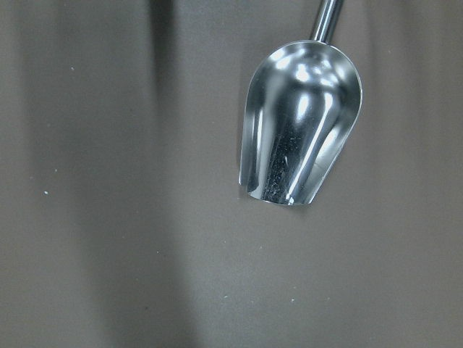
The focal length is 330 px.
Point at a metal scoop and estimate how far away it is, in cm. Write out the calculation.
Location: (304, 96)
Opposite edges: (249, 91), (358, 110)
Apparent span = √((358 − 249)² + (110 − 91)²) = 111 px
True span ≈ 9.8 cm
Depth = focal length × true span / apparent span = 330 × 9.8 / 111 = 29.1 cm
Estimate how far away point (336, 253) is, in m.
0.334
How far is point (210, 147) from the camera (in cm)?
32.1
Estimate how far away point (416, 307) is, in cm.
34.3
